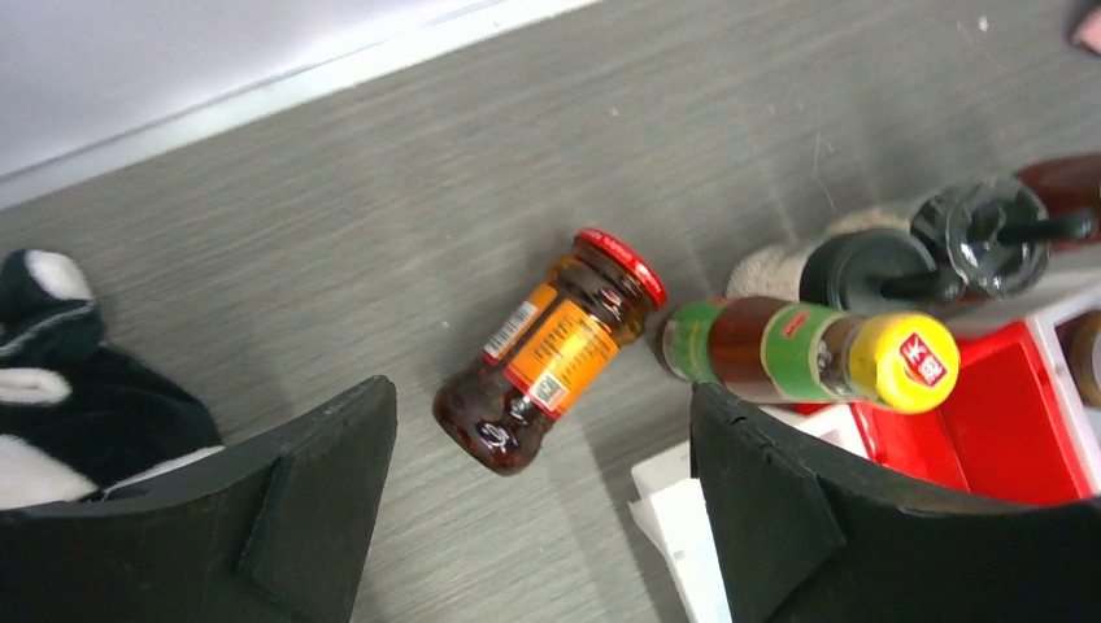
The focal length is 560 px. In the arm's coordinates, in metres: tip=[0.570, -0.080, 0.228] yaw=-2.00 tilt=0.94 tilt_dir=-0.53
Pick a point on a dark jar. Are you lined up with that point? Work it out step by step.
Dark jar: pixel (503, 401)
Where the gripper would land, going straight down: (508, 365)
Offset right in the image ≈ -0.003 m
Offset up in the image ≈ -0.018 m
Image right, in the arm's axes = (cos(yaw), sin(yaw)) = (cos(-2.00), sin(-2.00)) = (-0.416, -0.909)
Image up, in the arm's axes = (-sin(yaw), cos(yaw)) = (0.909, -0.416)
Move = offset right × image right + offset up × image up = -0.003 × (-0.416, -0.909) + (-0.018) × (0.909, -0.416) = (-0.015, 0.010) m
New position = tip + move = (0.570, -0.080) + (-0.015, 0.010) = (0.555, -0.070) m
Length of the move = √((-0.015)² + 0.010²) = 0.018 m
Lined up (within 0.02 m)? 0.018 < 0.02, so yes
